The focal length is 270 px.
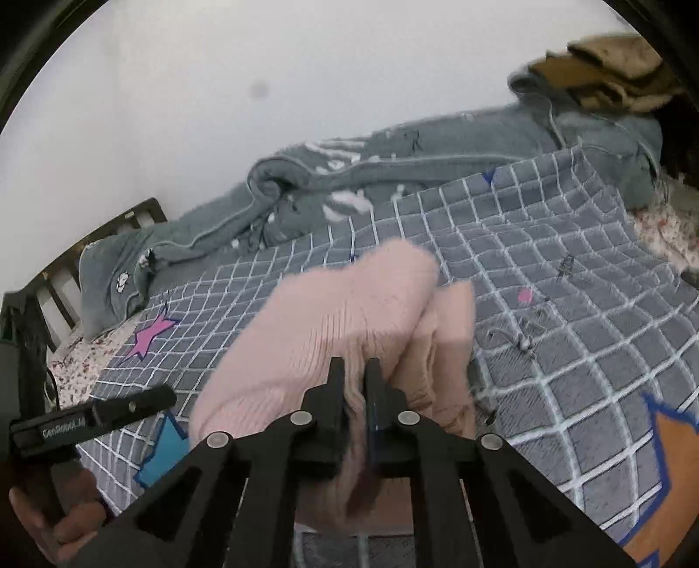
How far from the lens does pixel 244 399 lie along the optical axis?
4.57 inches

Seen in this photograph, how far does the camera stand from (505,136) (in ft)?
1.250

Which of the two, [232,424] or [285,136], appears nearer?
[232,424]

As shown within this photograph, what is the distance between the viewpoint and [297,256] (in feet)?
1.614

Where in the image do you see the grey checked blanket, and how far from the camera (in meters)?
[568,315], 0.175 meters

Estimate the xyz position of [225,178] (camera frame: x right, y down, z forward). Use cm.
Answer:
(-52.4, -48.6, 92.2)

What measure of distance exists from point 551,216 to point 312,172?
17.90 inches

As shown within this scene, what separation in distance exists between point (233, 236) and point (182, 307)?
0.652 ft

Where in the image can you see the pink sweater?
(349, 315)

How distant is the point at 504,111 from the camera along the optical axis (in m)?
0.531

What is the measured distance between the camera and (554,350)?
15.5cm

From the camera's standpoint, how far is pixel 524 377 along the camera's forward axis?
149 millimetres

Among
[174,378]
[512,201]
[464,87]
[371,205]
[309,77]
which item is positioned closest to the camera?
[174,378]

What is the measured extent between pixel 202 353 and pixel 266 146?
80.9cm

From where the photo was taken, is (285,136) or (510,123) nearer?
(510,123)

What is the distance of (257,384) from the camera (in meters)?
0.124

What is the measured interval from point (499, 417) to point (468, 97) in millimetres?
863

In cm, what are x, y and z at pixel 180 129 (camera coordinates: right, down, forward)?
(-74.1, -71.6, 79.9)

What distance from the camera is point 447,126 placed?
0.490 m
